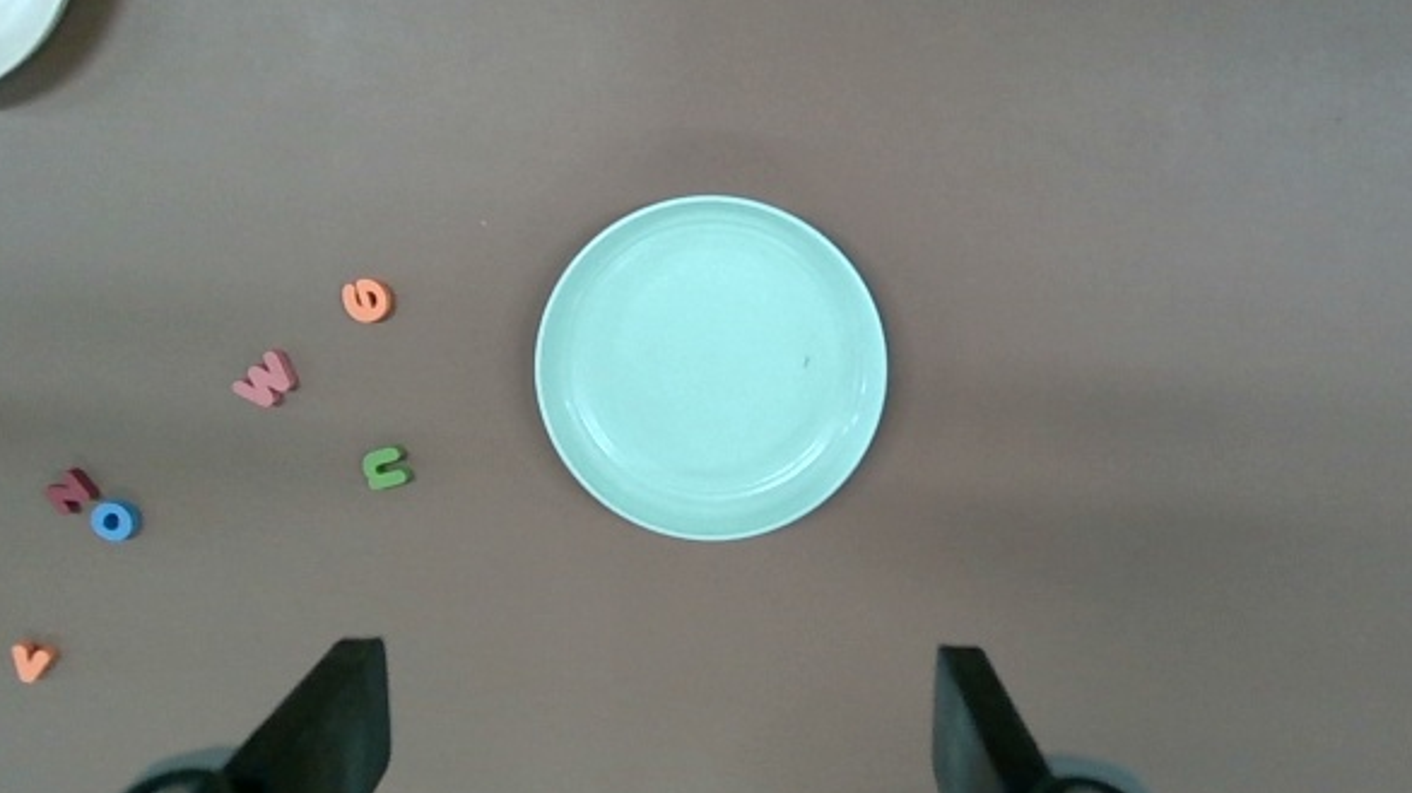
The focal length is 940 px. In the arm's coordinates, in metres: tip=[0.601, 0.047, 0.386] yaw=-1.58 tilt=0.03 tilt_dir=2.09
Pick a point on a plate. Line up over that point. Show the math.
Plate: at (712, 341)
Where the gripper would land: (724, 342)
Gap right in the picture ~ -0.007 m
Gap up in the picture ~ 0.001 m
Picture right, in the arm's axes = (cos(yaw), sin(yaw)) = (cos(-1.58), sin(-1.58)) = (-0.009, -1.000)
Picture up, in the arm's axes = (-sin(yaw), cos(yaw)) = (1.000, -0.009)
Move = gap right * picture right + gap up * picture up = -0.007 * (-0.009, -1.000) + 0.001 * (1.000, -0.009) = (0.001, 0.007) m
New position = tip + move = (0.601, 0.047) + (0.001, 0.007) = (0.602, 0.054) m
Distance to move = sqrt(0.001**2 + 0.007**2) = 0.007 m
Already lined up (within 0.02 m)? 0.007 < 0.02, so yes
